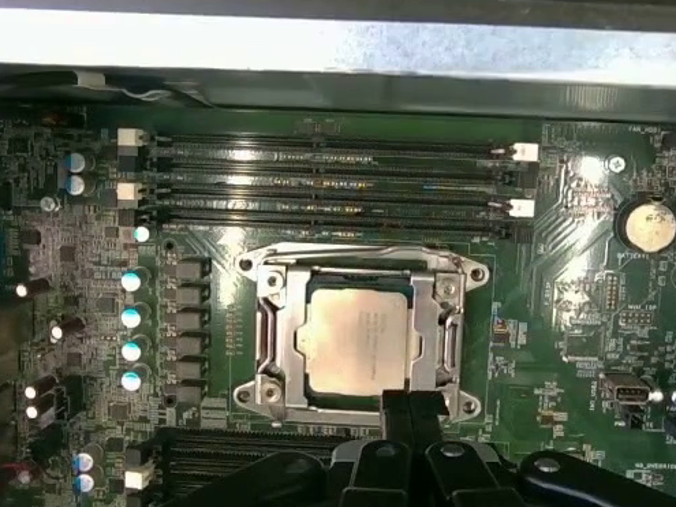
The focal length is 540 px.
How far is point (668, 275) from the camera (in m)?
0.220
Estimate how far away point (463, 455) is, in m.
0.111
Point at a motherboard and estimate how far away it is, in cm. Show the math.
Position in the image: (224, 275)
Edges: (326, 457), (330, 114)
Apparent size = sqrt((330 - 326)**2 + (457 - 114)**2) = 343 px
Real size ~ 14.2 cm
Depth = focal length * real size / apparent size = 540 * 14.2 / 343 = 22.4 cm
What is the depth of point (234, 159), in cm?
21.9
